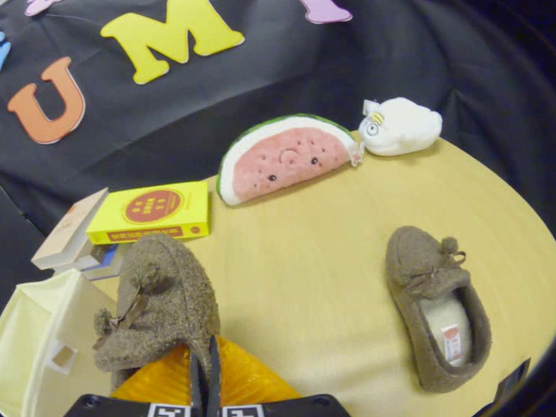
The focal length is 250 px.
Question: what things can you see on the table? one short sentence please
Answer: there's a watermelon-slice plush, a white plush, a pair of brown fuzzy shoes, some books or boxes and a cream bin.

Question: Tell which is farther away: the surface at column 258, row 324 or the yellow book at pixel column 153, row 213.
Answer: The yellow book at pixel column 153, row 213

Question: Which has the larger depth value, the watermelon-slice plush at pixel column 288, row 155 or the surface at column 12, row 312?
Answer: The watermelon-slice plush at pixel column 288, row 155

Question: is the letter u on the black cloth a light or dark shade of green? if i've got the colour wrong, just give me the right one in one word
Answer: orange

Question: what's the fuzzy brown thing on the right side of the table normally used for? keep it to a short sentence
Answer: it's worn on a foot to keep it warm and comfy.

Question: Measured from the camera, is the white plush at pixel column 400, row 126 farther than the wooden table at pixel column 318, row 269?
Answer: Yes

